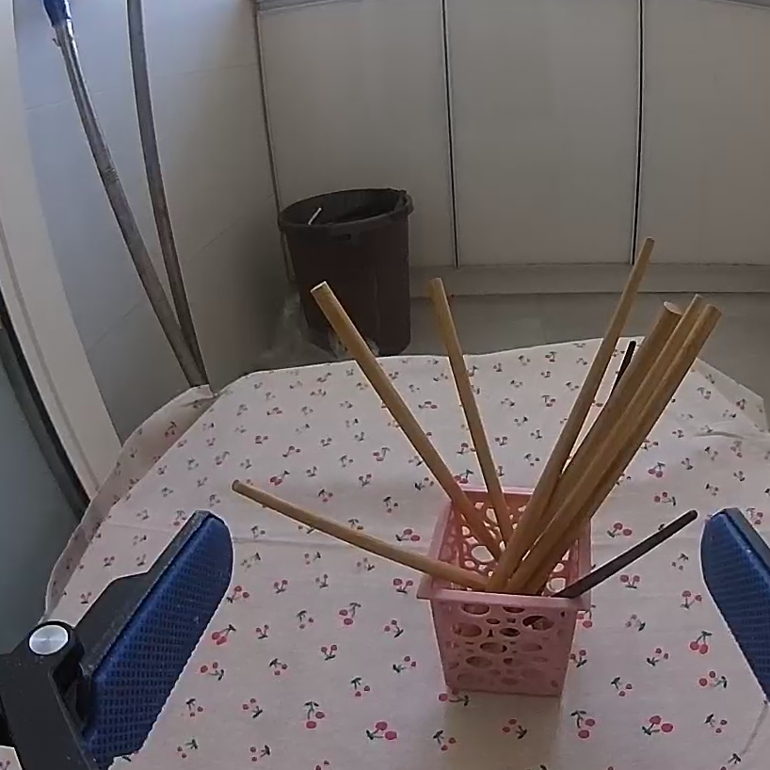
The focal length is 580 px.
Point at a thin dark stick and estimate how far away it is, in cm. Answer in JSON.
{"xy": [576, 589], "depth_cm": 23.7}
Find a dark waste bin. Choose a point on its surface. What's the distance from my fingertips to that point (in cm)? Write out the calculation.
Where the fingertips would meet: pixel (468, 508), depth ≈ 13.1 cm
Dark waste bin: pixel (346, 241), depth ≈ 97.2 cm
Forward = object depth - fingertip depth = 97.2 - 13.1 = 84.1 cm
Right of the fingertips ≈ -21.1 cm
Down from the fingertips ≈ -23.3 cm
Distance = sqrt(forward^2 + right^2 + down^2) = sqrt(84.1^2 + (-21.1)^2 + (-23.3)^2) = 89.8 cm
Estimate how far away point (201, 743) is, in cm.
25.2
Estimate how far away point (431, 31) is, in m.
1.035
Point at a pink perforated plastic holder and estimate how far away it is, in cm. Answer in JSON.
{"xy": [498, 640], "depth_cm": 25.6}
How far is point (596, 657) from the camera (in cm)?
30.7
